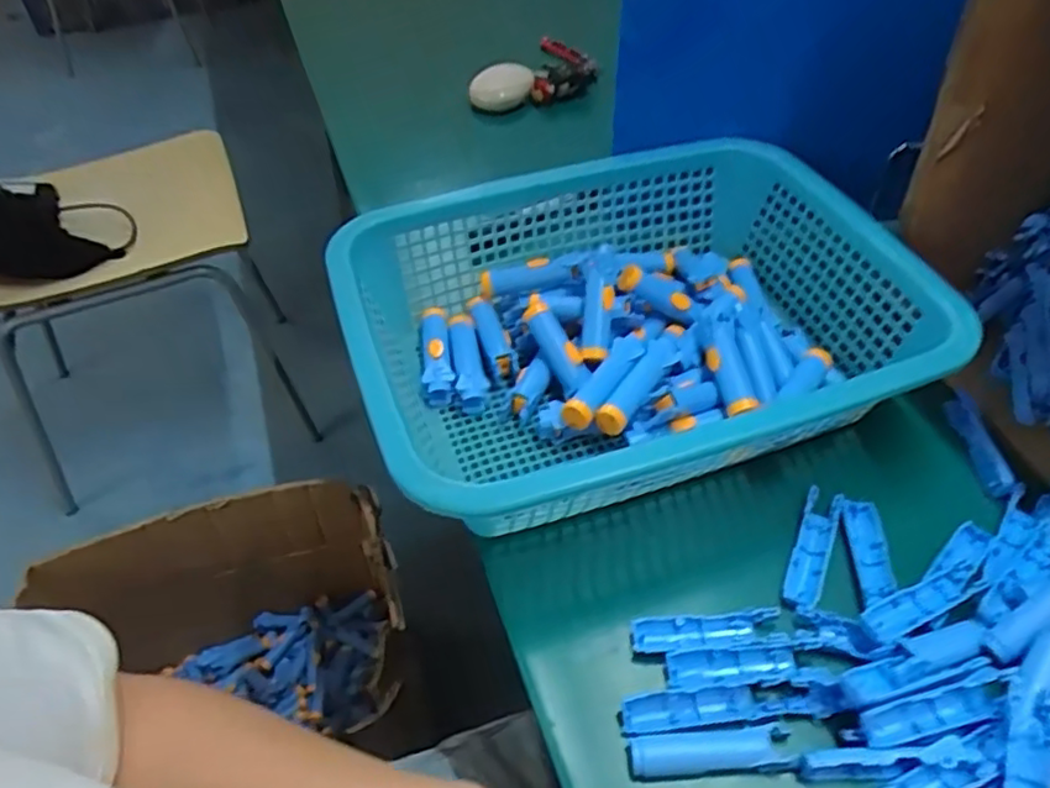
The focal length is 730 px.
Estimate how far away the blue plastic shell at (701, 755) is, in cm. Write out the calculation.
Opposite edges: (629, 772), (796, 758)
Actual size: about 8.0 cm
Size in the image = sqrt((796 - 629)^2 + (772 - 758)^2) = 168 px
Depth = focal length * actual size / size in the image = 730 * 8.0 / 168 = 34.8 cm
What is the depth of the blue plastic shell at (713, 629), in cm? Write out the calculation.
Opposite edges: (630, 628), (779, 616)
Actual size: about 8.0 cm
Size in the image = sqrt((779 - 630)^2 + (628 - 616)^2) = 149 px
Depth = focal length * actual size / size in the image = 730 * 8.0 / 149 = 39.2 cm
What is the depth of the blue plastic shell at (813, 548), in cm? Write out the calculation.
Opposite edges: (819, 490), (788, 608)
Actual size: about 7.0 cm
Size in the image = sqrt((819 - 788)^2 + (608 - 490)^2) = 122 px
Depth = focal length * actual size / size in the image = 730 * 7.0 / 122 = 41.9 cm
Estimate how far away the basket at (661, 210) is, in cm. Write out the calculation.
Opposite edges: (388, 470), (968, 304)
Actual size: about 40.1 cm
Size in the image = sqrt((968 - 388)^2 + (470 - 304)^2) = 603 px
Depth = focal length * actual size / size in the image = 730 * 40.1 / 603 = 48.5 cm
